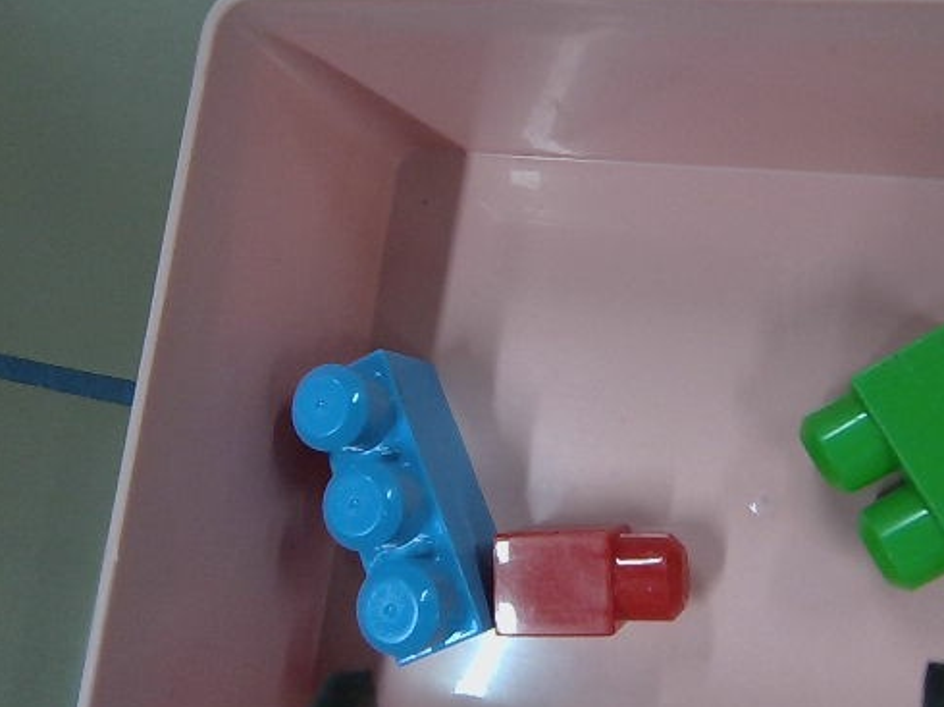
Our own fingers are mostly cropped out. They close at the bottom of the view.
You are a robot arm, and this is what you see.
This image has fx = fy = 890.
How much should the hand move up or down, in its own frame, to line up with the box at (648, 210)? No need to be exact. up by 4in
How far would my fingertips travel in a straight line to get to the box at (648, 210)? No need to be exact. around 7in
